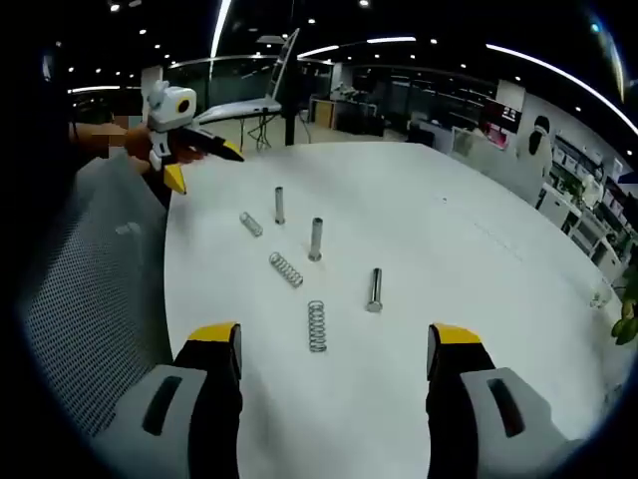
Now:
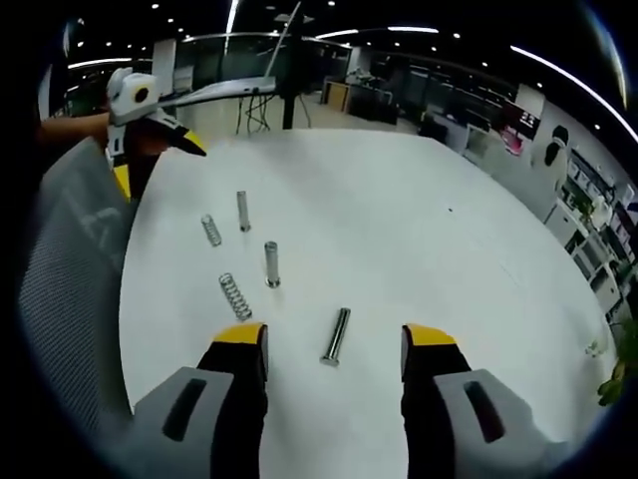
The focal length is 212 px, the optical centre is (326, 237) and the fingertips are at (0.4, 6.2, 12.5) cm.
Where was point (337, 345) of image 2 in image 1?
[376, 294]
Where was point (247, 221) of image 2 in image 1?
[282, 214]
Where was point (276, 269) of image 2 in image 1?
[319, 245]
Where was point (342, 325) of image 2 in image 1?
[377, 280]
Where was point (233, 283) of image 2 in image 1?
[282, 259]
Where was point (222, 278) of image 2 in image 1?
[271, 257]
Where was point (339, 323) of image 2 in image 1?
[375, 279]
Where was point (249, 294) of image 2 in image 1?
[298, 267]
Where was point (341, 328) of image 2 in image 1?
[376, 282]
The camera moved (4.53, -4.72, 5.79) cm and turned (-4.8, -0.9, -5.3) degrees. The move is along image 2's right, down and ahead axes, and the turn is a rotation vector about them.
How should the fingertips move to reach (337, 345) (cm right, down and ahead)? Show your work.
Match in image 1: (376, 294)
Lens distortion: too large to triangulate
Estimated depth ≈ 17.3 cm
Right of the camera ≈ 1.0 cm
Down from the camera ≈ 9.7 cm
Offset = (right, down, depth) - fingertips = (1.0, 9.7, 17.3) - (0.4, 6.2, 12.5) = (0.6, 3.5, 4.8) cm
Between the fingers? no
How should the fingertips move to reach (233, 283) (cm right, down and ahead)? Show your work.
Match in image 1: (282, 259)
Lens distortion: too large to triangulate
Estimated depth ≈ 20.6 cm
Right of the camera ≈ -9.8 cm
Down from the camera ≈ 4.9 cm
Offset = (right, down, depth) - fingertips = (-9.8, 4.9, 20.6) - (0.4, 6.2, 12.5) = (-10.2, -1.3, 8.1) cm
Between the fingers? no
